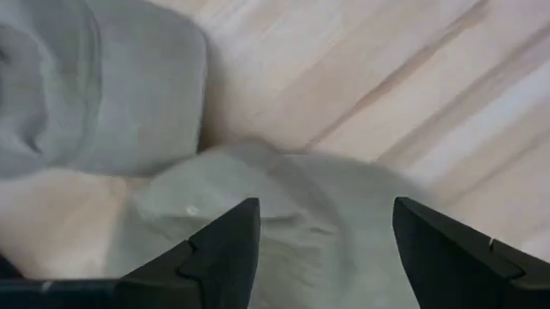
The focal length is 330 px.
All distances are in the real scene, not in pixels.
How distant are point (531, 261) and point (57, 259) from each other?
1.379 feet

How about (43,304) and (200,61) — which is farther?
(200,61)

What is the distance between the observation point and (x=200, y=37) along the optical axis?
0.268 m

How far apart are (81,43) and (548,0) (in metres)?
0.363

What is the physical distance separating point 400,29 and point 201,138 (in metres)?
0.197

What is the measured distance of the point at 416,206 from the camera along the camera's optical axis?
0.096 m

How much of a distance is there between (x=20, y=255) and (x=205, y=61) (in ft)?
0.983

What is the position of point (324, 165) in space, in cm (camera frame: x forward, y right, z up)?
(28.8, 4.3, -0.9)

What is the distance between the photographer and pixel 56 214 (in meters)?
0.352

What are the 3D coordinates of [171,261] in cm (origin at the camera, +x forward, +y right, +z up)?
(6.6, -2.0, -2.1)

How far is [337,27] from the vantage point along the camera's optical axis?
270mm

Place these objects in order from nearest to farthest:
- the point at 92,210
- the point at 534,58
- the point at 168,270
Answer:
the point at 168,270 < the point at 534,58 < the point at 92,210

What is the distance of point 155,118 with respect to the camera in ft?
0.891

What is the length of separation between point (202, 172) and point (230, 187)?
1.05 inches

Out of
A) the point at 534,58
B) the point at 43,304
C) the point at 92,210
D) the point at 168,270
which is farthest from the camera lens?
the point at 92,210

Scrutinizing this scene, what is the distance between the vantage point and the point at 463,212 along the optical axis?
0.285 meters

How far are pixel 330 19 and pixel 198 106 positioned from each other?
0.427 feet

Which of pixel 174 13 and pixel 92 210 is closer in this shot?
pixel 174 13

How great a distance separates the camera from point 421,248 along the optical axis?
8.4 cm

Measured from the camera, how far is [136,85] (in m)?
0.264

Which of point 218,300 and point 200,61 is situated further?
point 200,61

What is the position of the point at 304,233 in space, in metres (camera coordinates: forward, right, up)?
(0.263, 0.024, -0.063)

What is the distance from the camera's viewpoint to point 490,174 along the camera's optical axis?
276mm
